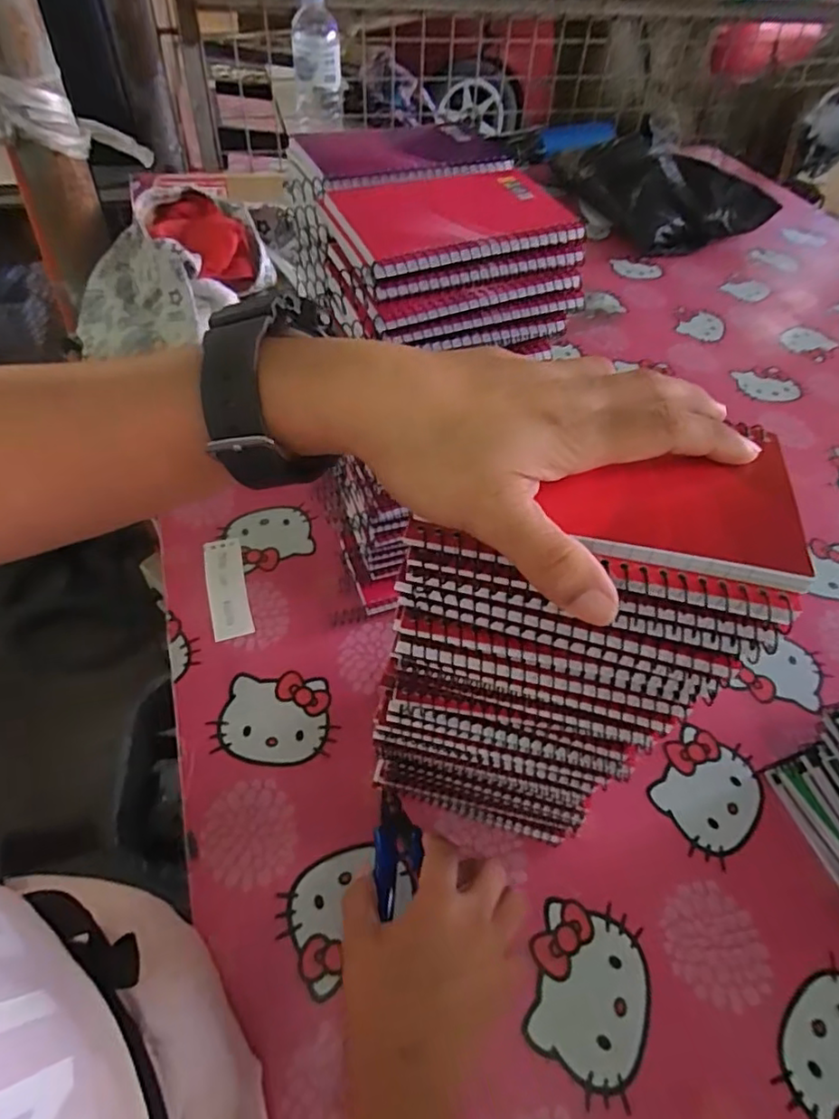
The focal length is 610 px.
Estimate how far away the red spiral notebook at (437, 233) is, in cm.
35.6
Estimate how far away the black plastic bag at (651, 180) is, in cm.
105.5
